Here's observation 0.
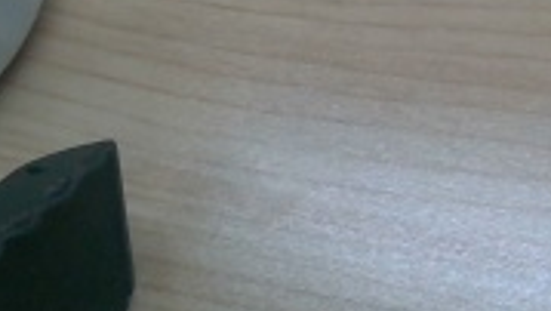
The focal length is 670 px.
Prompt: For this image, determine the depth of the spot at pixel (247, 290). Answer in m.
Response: 0.102

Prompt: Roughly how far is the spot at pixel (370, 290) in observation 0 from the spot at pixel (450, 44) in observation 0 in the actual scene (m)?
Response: 0.045

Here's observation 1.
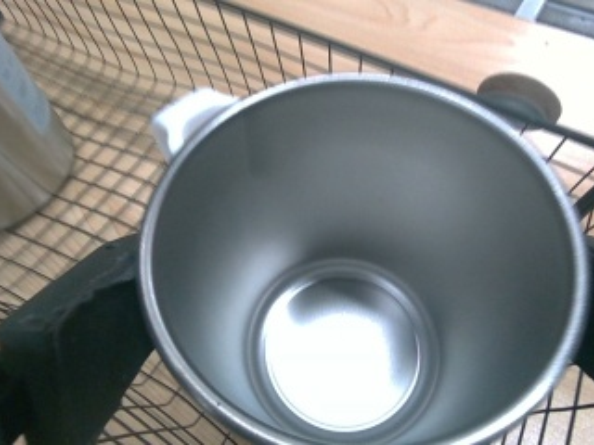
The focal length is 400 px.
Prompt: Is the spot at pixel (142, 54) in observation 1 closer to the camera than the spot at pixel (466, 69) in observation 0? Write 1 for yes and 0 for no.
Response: 0

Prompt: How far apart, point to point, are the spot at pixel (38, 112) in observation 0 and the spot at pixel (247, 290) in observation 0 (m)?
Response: 0.048

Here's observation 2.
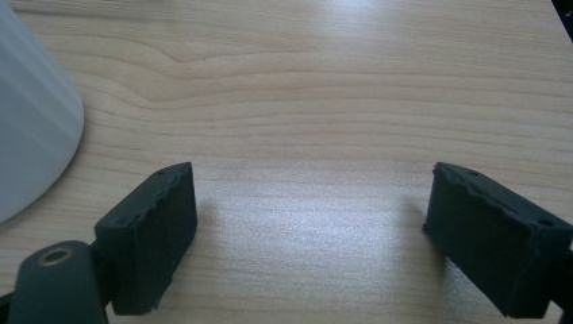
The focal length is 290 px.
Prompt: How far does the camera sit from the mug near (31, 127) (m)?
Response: 0.094

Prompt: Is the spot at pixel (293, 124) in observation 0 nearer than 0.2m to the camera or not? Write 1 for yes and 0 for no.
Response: 1

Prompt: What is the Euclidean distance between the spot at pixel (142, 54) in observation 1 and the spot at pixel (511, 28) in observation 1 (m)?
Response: 0.253

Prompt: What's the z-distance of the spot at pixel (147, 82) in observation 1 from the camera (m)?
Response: 0.256

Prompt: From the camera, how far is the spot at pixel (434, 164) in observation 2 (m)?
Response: 0.117

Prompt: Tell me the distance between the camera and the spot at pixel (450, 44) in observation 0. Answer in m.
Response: 0.114

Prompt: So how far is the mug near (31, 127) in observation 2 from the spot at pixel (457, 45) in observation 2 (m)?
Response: 0.184

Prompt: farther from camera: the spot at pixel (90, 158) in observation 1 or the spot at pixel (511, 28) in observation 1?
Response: spot at pixel (511, 28) in observation 1

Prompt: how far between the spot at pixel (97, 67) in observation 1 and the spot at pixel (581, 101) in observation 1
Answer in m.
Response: 0.305

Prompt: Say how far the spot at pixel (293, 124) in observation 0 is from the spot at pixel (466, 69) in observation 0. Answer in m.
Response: 0.031

